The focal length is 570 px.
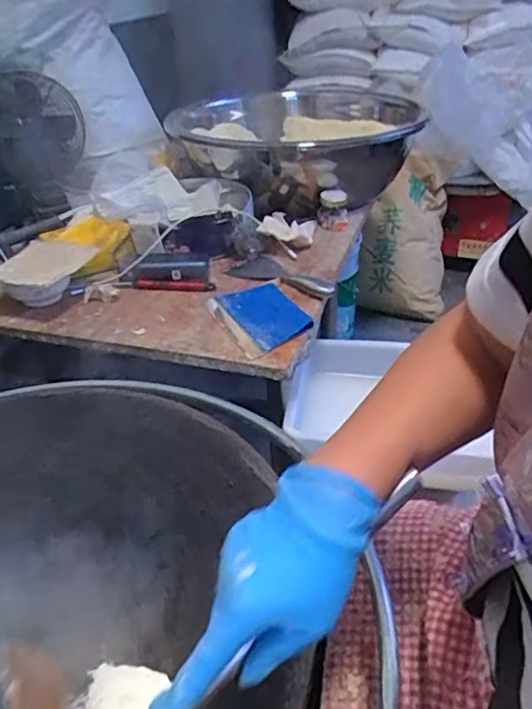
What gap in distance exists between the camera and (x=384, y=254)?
1765mm

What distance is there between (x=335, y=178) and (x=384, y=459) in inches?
35.09

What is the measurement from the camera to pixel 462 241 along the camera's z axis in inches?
76.47

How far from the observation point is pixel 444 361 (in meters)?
0.412

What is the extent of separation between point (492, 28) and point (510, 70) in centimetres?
16.9

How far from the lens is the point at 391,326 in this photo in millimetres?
1793

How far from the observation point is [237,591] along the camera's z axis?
333 millimetres

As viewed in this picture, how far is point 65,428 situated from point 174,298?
348mm

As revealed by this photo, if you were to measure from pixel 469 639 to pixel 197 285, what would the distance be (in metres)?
0.680

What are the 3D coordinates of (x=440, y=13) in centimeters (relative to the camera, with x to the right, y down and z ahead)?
(56.0, -109.4, 184.0)

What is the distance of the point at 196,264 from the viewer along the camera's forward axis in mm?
1004

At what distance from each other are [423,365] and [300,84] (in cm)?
167.8

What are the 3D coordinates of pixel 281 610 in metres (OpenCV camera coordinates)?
(0.009, 0.146, 0.328)

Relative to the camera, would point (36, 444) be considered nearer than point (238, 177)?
Yes

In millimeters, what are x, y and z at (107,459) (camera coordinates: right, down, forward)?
(-173, 114, 628)

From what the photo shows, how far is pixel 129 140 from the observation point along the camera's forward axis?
1.400 metres

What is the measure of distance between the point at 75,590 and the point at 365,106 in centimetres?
123.4

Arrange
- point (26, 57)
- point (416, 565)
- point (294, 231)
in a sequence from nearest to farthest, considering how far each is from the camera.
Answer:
point (416, 565) < point (294, 231) < point (26, 57)

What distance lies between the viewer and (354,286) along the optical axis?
5.736 ft

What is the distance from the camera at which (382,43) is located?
184.8 centimetres

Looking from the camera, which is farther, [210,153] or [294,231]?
[210,153]

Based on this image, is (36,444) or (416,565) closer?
(416,565)

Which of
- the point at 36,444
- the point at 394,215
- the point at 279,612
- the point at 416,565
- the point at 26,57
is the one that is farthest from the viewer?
the point at 394,215
